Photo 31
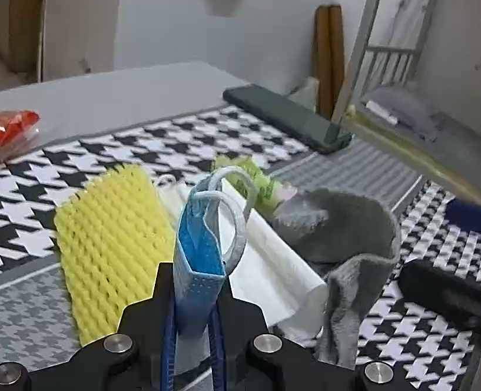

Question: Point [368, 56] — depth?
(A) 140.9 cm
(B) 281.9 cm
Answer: A

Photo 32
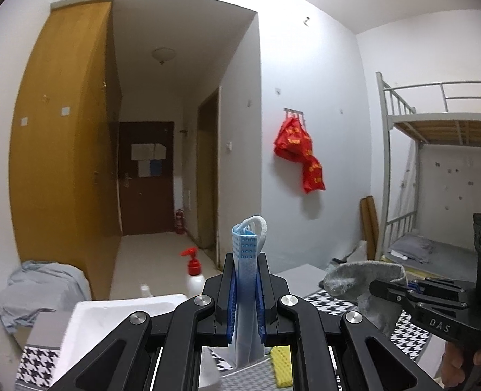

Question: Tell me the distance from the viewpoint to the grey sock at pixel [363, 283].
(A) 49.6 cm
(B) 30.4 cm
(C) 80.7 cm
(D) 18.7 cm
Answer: D

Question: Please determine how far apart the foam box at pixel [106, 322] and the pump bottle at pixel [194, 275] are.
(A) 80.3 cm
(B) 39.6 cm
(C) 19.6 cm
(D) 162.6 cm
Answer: C

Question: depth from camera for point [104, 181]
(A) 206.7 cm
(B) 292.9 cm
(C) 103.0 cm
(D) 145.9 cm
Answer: A

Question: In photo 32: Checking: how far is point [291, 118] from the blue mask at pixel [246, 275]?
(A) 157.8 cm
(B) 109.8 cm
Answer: A

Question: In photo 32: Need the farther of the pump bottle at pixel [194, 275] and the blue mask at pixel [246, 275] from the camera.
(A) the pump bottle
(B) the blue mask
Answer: A

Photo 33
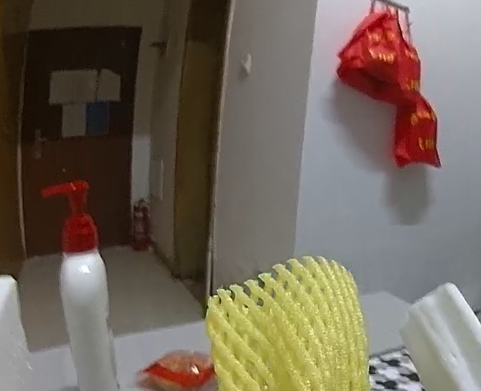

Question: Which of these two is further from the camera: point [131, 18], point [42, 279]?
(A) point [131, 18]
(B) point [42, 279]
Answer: A

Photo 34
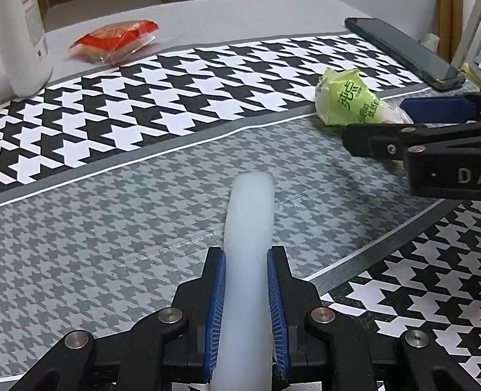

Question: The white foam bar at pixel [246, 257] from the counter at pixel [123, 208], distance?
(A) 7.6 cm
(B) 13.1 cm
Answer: A

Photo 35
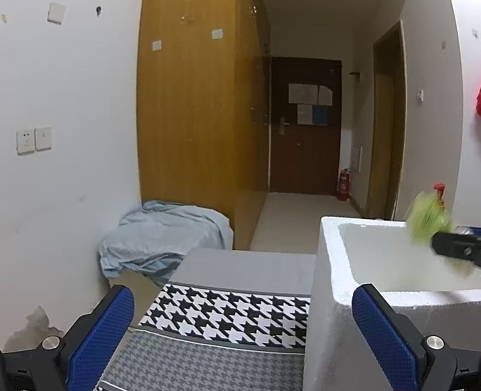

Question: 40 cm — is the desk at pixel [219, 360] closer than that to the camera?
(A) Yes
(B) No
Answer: A

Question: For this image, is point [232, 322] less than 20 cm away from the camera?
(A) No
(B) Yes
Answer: A

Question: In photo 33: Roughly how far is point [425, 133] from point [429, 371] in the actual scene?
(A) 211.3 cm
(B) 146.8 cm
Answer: B

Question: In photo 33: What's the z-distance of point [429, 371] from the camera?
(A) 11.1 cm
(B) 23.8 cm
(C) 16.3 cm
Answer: C

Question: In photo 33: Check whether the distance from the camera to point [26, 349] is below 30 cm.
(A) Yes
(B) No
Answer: A

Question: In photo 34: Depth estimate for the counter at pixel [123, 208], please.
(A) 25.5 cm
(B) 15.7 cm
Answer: B

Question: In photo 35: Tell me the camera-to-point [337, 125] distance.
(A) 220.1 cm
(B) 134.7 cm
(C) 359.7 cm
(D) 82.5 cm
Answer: C

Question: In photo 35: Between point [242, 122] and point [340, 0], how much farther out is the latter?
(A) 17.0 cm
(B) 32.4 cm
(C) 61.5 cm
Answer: C

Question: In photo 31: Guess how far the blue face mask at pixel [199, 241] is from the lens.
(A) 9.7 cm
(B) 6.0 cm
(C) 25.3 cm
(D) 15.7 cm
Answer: A

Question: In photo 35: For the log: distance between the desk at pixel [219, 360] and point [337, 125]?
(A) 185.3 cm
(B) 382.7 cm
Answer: B

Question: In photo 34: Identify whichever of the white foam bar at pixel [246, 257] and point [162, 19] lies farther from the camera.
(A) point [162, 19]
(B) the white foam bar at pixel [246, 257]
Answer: A

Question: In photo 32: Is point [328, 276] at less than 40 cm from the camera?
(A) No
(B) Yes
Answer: B

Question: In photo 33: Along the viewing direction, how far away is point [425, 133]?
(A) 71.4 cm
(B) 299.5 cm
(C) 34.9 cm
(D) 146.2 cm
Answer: D

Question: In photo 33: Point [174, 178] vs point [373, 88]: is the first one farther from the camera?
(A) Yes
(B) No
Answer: A

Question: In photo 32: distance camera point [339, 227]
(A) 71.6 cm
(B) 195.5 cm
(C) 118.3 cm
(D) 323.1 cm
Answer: B

